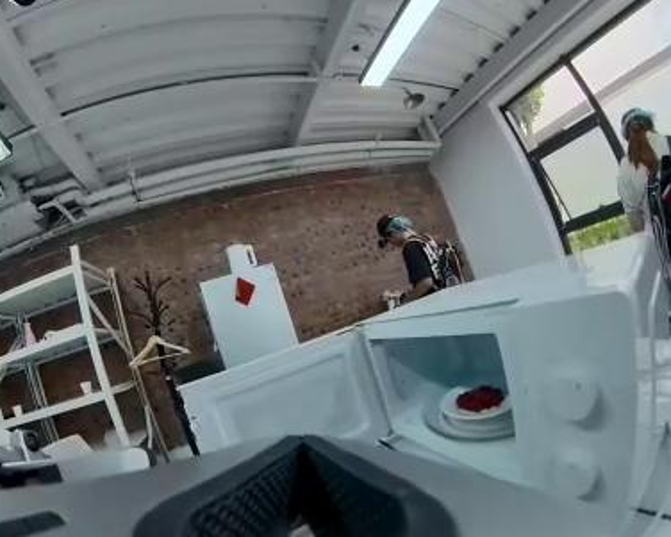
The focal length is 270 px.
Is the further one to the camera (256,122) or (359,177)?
(359,177)

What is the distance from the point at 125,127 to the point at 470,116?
3.506 m

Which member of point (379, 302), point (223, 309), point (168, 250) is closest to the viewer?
point (223, 309)

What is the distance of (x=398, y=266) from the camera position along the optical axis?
9.602 feet

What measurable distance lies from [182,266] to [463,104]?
11.326 ft

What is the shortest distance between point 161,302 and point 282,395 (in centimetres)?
200.8

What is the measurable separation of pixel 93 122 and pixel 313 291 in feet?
7.399

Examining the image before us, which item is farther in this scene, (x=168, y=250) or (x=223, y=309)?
(x=168, y=250)

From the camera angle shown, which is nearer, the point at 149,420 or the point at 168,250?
the point at 149,420

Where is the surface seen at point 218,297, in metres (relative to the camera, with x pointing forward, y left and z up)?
(1.490, 0.686, -0.158)

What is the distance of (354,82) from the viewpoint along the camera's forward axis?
234.8 centimetres

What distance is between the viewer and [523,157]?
2704mm

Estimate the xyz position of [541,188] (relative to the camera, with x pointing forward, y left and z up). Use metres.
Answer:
(2.669, -2.290, 0.946)

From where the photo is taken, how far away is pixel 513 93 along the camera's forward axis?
260.7 cm

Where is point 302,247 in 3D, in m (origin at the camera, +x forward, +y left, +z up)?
(2.567, 0.311, 0.207)

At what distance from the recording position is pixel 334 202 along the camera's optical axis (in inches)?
113.31

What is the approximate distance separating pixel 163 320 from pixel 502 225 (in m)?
3.667

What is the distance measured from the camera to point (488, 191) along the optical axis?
10.053 feet

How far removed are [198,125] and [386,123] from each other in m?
2.128

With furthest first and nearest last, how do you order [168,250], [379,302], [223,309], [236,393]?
[379,302]
[168,250]
[223,309]
[236,393]

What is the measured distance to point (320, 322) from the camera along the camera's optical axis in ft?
7.872

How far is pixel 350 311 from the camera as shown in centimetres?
254.7

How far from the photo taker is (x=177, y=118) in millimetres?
1853
